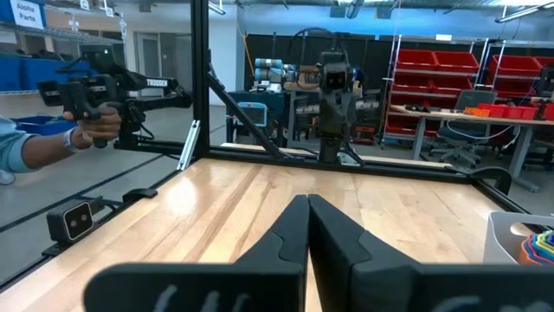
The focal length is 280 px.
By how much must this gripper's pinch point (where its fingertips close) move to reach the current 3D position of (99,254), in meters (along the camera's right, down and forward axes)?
(-0.249, 0.110, 0.261)

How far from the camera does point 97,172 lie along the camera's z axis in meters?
2.87

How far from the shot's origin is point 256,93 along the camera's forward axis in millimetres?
2869

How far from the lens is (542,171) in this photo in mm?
3549

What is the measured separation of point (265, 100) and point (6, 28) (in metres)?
2.34

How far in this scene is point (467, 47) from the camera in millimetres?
3718

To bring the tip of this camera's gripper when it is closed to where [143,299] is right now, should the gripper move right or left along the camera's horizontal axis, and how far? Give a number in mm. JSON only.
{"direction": "left", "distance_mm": 28}

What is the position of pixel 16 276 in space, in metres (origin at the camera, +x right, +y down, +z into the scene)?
(-0.307, 0.138, 0.325)

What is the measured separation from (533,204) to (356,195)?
2939 millimetres

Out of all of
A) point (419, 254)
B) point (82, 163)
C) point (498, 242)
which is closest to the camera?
point (498, 242)

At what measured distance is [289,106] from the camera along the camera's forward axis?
2.86 metres

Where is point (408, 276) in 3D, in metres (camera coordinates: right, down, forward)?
(0.017, 0.016, 0.037)

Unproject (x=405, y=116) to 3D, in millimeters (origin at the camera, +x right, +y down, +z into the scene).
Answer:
(1655, -542, 3609)

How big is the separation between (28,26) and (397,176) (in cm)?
323.9

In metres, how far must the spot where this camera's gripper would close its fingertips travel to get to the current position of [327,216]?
0.03

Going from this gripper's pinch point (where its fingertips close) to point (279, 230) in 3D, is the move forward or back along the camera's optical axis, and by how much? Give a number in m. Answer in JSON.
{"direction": "back", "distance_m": 0.035}

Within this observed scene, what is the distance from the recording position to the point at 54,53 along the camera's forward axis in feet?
9.96

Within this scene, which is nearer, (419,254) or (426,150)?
(419,254)

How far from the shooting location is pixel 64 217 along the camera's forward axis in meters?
0.37

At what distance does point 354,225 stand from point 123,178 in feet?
10.42

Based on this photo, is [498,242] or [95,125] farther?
[95,125]

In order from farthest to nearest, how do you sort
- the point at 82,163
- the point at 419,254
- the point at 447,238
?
the point at 82,163 > the point at 447,238 > the point at 419,254

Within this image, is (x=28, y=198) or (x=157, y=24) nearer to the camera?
(x=28, y=198)

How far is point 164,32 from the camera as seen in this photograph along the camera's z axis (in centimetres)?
478.2

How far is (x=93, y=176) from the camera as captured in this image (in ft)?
9.07

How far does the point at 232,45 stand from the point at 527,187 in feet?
15.27

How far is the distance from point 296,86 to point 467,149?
2586 mm
